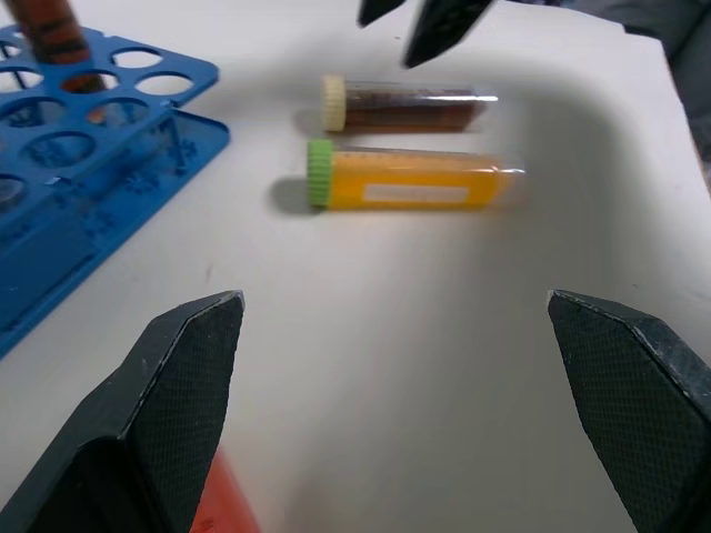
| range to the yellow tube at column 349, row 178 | 229 mm |
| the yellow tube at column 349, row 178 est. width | 31 mm |
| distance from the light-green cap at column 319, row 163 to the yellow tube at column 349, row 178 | 18 mm |
